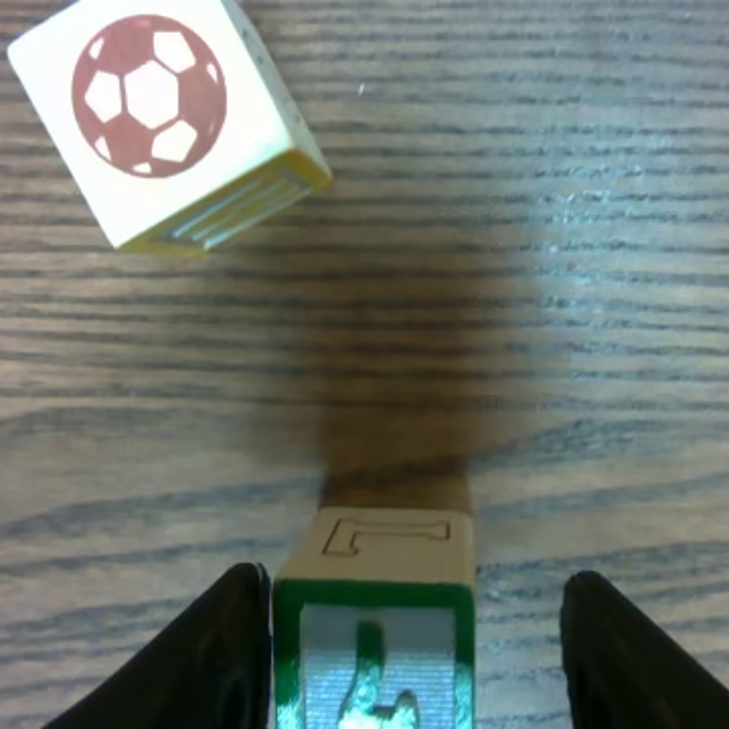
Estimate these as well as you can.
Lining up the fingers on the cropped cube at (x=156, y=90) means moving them 0.04 m to the left and 0.07 m up.
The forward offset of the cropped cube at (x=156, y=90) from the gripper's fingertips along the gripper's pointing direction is 0.02 m.
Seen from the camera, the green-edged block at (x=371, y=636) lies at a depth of 0.09 m.
